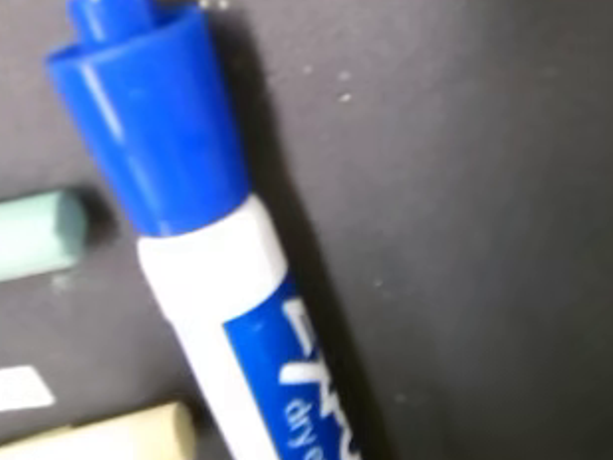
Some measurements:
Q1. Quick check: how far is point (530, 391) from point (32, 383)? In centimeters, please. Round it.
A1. 8 centimeters

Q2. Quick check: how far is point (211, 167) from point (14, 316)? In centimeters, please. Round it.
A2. 5 centimeters

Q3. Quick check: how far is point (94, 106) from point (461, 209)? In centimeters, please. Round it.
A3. 5 centimeters

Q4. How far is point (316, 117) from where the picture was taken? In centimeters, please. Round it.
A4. 9 centimeters

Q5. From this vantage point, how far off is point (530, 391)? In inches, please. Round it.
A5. 4 inches

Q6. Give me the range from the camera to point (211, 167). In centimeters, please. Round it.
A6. 8 centimeters

